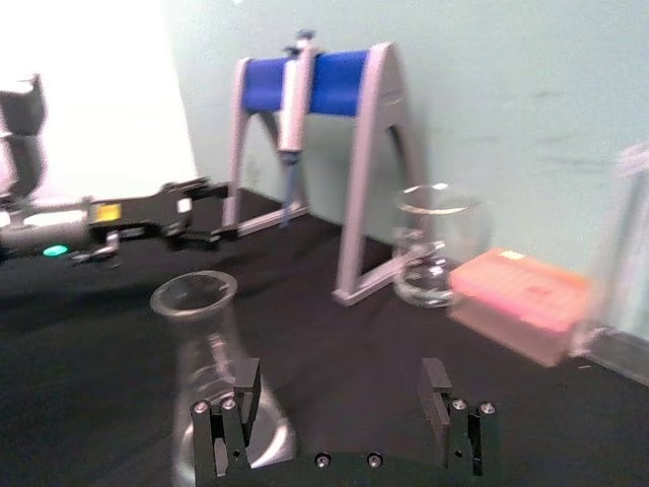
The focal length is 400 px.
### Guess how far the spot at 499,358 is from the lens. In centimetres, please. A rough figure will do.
approx. 37 cm

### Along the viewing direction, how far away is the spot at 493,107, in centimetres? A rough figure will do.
approx. 42 cm

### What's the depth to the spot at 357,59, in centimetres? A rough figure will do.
approx. 42 cm

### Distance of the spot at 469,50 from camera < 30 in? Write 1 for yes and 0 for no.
1

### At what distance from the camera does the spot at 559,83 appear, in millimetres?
approx. 362 mm

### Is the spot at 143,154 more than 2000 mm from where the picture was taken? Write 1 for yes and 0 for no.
0

